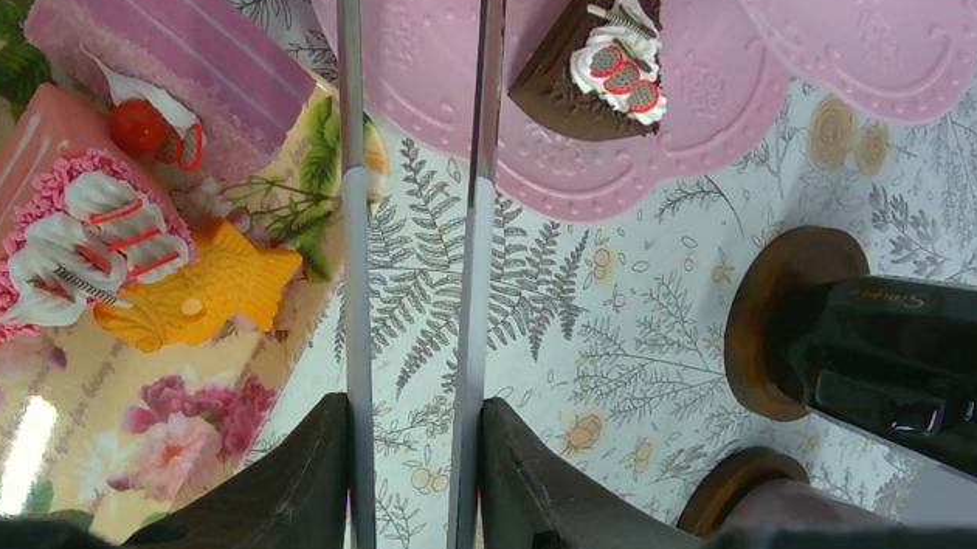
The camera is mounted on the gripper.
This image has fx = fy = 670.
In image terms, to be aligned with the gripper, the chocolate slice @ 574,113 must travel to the left.
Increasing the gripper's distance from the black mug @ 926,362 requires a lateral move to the left.
